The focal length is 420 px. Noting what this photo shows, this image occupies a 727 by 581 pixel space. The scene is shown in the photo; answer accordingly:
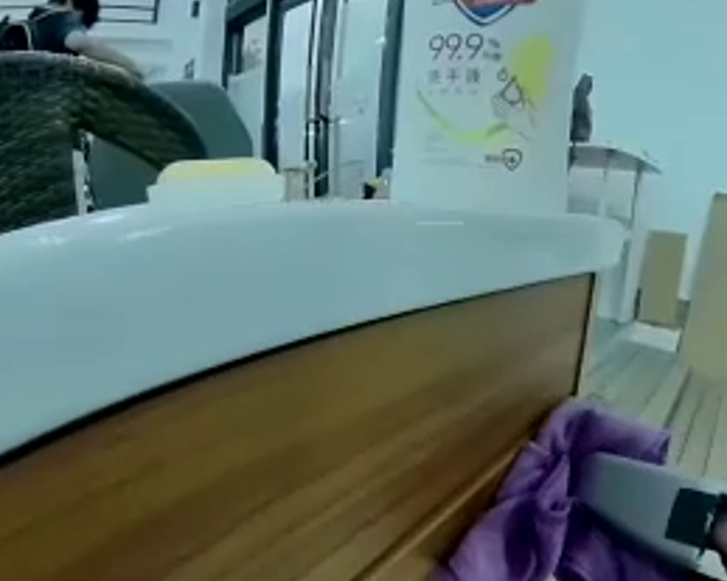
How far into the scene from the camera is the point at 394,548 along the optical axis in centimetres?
12.2

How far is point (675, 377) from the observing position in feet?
4.524

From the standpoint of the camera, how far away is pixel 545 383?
18.5 centimetres

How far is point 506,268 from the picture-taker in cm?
13.4

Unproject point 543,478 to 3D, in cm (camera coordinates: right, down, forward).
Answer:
(7.3, 7.8, 15.7)

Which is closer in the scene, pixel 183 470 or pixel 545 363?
pixel 183 470

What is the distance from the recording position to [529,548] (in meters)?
0.138

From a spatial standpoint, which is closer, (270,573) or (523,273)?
(270,573)

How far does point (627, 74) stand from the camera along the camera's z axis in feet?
6.211

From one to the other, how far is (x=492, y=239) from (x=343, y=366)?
5.9 centimetres

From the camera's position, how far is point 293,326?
8.6 centimetres

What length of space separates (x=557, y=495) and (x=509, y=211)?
11.4 centimetres

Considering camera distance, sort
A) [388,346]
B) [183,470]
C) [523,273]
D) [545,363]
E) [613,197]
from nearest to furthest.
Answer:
1. [183,470]
2. [388,346]
3. [523,273]
4. [545,363]
5. [613,197]

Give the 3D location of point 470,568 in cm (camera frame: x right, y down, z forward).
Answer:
(3.4, 10.3, 13.4)

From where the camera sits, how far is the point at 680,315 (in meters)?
1.726

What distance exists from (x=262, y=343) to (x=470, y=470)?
0.334 feet

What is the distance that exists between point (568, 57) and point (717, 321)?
207.1 cm

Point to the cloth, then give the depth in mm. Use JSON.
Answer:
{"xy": [545, 529], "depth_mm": 138}
